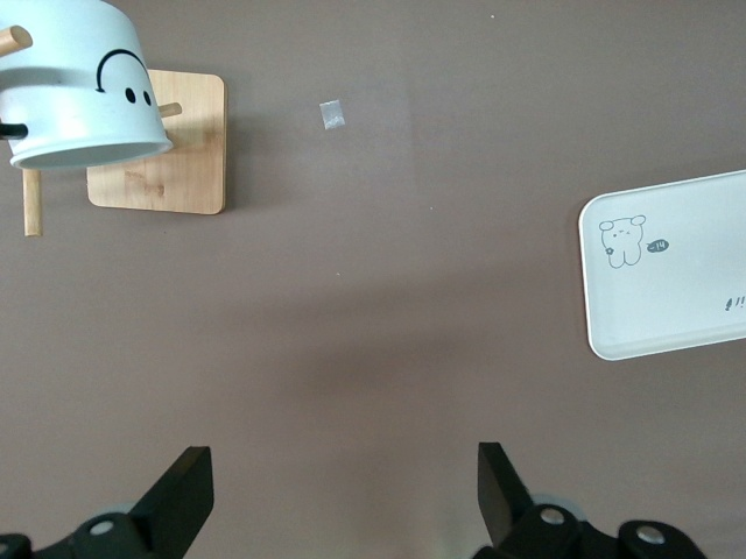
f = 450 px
Prompt: how far left-right is the wooden peg seen at <32, 177> relative to the hand
A rough figure will do.
Response: left: 23 cm

Prompt: Fingertips to the white smiley mug seen at <76, 90>, what's the distance? A rough figure will do.
Response: 26 cm

Prompt: How far away along the pointing direction is the wooden peg seen at <32, 177> from the gripper fingertips? A rough figure will do.
Response: 16 cm

